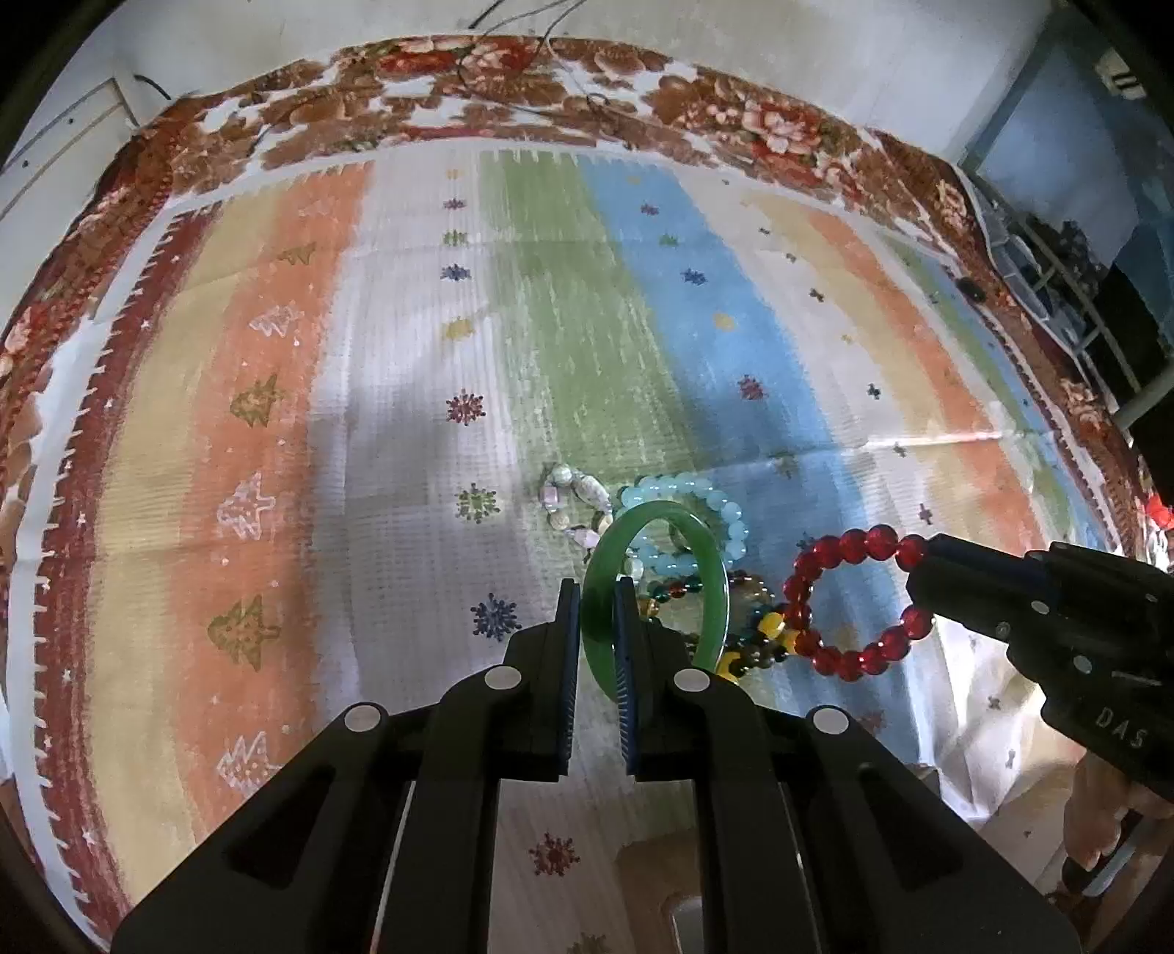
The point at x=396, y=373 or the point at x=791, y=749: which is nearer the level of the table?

point at x=396, y=373

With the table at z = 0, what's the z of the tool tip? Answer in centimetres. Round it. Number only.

8

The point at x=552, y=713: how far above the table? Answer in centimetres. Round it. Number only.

13

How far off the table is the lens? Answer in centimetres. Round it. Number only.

21

